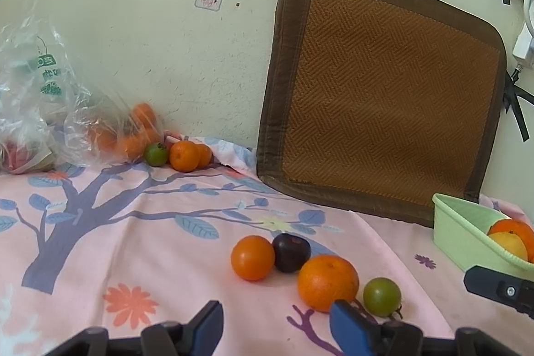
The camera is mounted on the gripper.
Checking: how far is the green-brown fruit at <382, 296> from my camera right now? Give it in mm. Roughly 224 millimeters
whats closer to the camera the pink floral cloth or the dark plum The pink floral cloth
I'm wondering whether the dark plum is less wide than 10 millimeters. Nope
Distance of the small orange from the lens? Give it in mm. Roughly 223 millimeters
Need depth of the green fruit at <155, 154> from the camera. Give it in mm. Roughly 369 millimeters
